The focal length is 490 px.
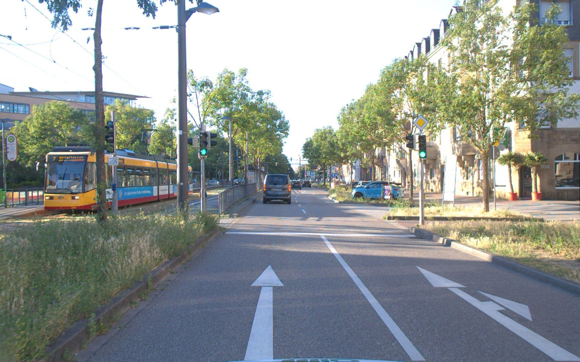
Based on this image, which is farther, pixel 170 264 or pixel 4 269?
pixel 170 264

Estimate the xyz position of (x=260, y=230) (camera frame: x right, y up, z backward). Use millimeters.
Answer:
(-1054, -1552, -15030)

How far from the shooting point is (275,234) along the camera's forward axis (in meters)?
14.2

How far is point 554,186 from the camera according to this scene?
35516 millimetres

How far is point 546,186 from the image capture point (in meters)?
35.5

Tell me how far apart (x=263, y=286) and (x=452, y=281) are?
301 cm

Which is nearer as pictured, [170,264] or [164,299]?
[164,299]

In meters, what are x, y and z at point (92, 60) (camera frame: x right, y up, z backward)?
(-3.57, 1.99, -8.64)

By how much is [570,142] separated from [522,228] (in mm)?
26852

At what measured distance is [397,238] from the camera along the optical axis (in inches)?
538

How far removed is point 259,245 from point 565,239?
707cm

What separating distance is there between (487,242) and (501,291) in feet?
15.0

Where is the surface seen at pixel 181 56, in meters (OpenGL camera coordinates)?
(-3.22, 3.29, -13.84)

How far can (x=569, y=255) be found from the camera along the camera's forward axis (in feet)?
32.3

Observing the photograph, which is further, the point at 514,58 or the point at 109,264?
the point at 514,58

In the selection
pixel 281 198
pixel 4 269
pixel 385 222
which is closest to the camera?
pixel 4 269

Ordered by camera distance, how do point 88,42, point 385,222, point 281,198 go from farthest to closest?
point 281,198, point 385,222, point 88,42

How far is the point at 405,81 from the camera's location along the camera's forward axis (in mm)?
31741

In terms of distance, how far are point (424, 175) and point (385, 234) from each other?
156ft

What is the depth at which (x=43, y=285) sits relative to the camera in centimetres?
539

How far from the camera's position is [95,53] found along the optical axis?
883 centimetres

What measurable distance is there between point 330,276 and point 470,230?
743 centimetres

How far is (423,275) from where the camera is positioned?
8061mm
